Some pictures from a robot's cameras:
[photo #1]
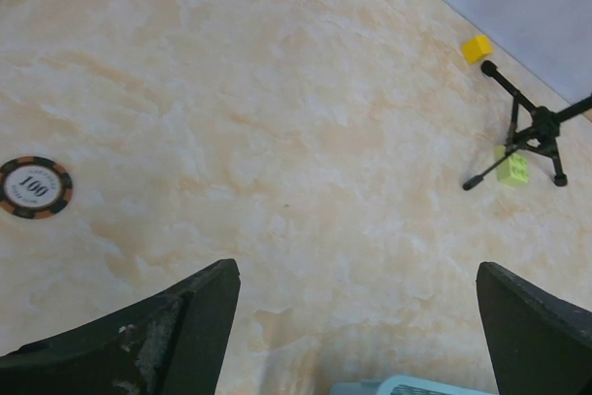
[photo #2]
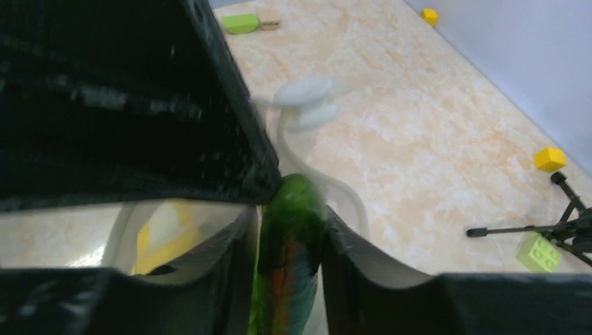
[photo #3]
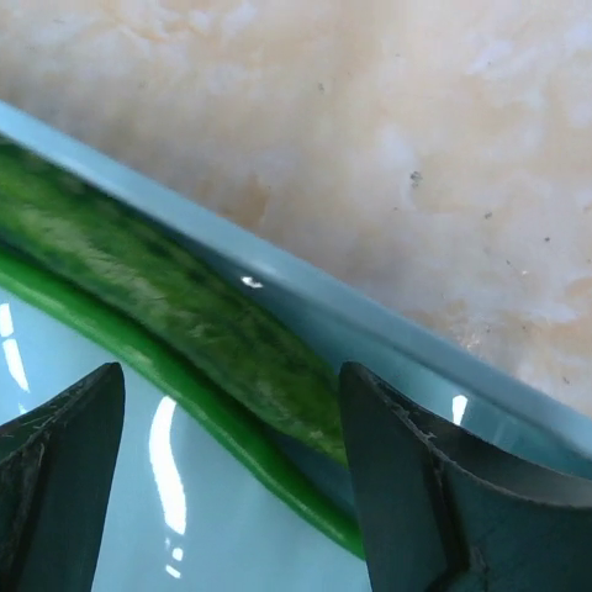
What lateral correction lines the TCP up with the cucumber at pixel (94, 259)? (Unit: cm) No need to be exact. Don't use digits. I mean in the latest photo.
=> four centimetres left
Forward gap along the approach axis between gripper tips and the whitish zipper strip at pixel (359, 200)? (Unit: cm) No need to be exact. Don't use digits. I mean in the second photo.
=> thirteen centimetres
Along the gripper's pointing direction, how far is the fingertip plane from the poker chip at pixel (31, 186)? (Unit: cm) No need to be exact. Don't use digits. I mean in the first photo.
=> ten centimetres
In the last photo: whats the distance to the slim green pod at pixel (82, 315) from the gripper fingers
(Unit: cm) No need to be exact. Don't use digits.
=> six centimetres
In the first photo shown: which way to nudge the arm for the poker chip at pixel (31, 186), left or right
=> left
